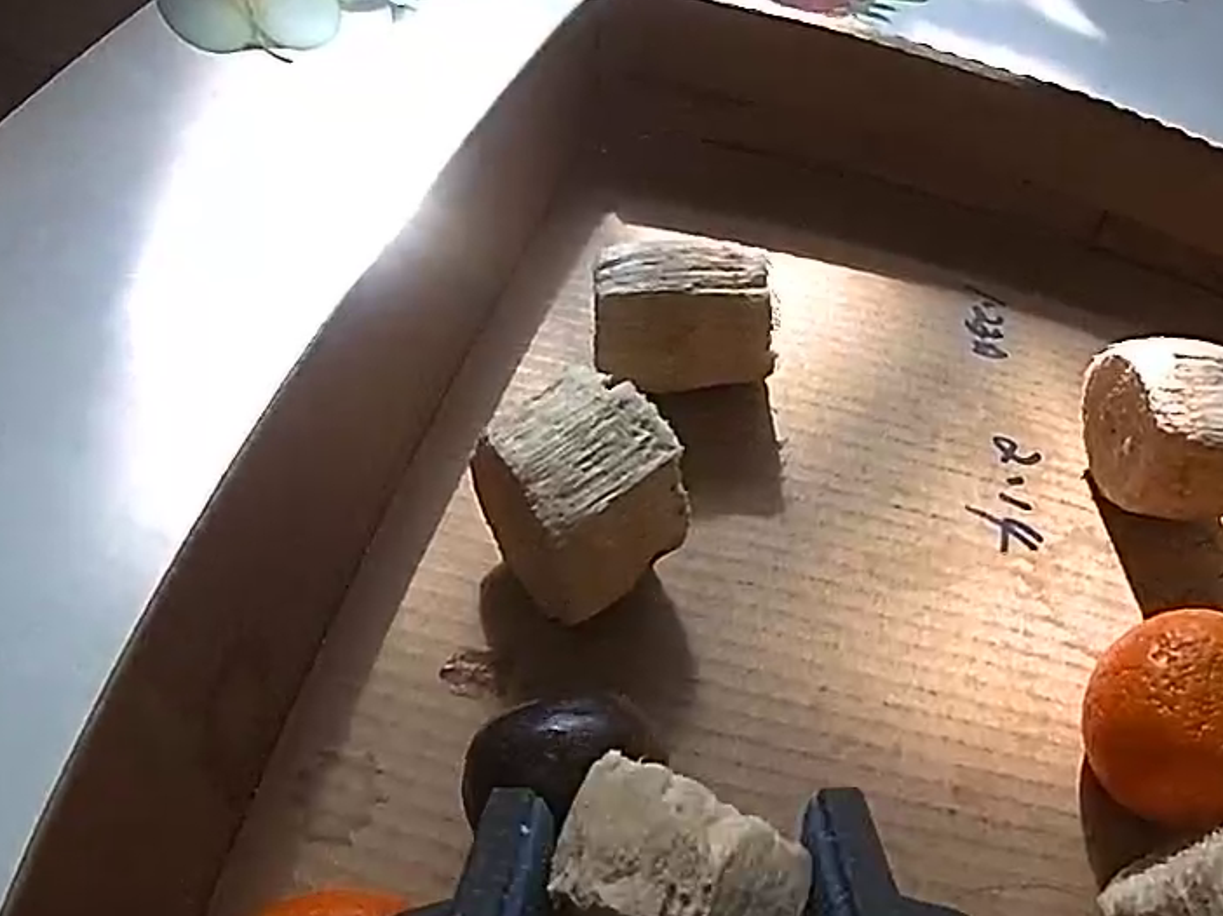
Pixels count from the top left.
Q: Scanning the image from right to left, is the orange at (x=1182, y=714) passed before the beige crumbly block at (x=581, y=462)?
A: yes
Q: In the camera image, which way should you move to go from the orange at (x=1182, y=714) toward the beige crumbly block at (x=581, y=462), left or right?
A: left
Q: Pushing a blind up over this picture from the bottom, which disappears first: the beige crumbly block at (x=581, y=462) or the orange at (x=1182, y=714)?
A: the orange
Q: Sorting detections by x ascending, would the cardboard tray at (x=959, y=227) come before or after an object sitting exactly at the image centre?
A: after
